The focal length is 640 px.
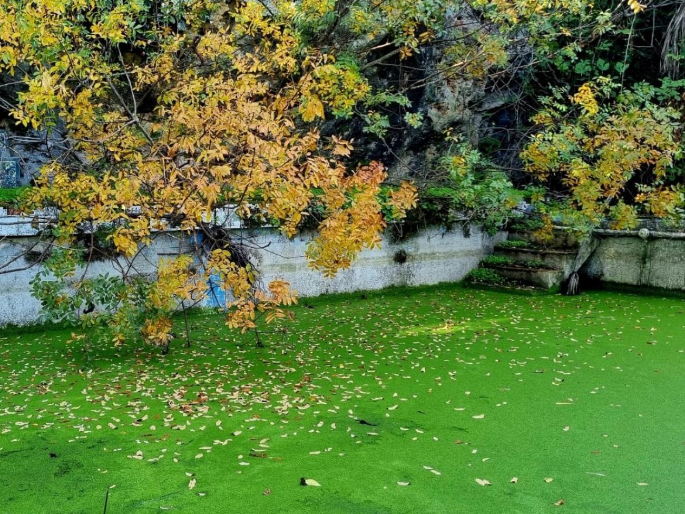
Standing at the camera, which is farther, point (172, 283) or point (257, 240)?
point (257, 240)

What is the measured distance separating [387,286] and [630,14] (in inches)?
169

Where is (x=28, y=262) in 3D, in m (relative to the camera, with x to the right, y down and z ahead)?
(-2.58, 0.04, 5.23)

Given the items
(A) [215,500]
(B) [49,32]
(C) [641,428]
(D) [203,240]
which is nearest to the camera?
(A) [215,500]

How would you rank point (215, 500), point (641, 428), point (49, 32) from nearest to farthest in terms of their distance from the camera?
point (215, 500) → point (641, 428) → point (49, 32)

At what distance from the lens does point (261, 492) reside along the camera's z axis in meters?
2.48

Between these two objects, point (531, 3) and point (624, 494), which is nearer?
point (624, 494)

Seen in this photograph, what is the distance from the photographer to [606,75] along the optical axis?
854 cm

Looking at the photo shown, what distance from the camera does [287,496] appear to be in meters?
2.45

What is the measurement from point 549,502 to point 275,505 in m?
1.04

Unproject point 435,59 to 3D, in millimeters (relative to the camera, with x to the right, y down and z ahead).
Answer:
(1194, -2538, 8164)

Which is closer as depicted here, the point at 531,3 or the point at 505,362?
the point at 505,362

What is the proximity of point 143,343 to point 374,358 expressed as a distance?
186 centimetres

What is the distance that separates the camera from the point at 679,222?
688 centimetres

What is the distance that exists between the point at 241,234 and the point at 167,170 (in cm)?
223

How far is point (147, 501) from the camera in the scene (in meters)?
2.41

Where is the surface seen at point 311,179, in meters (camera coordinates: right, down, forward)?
(-0.18, -0.43, 3.55)

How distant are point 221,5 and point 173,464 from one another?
546cm

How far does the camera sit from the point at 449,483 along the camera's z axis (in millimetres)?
2562

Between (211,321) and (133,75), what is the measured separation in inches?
96.9

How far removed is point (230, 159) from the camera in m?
4.18

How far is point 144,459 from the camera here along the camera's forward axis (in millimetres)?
2779

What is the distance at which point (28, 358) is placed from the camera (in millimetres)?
4496
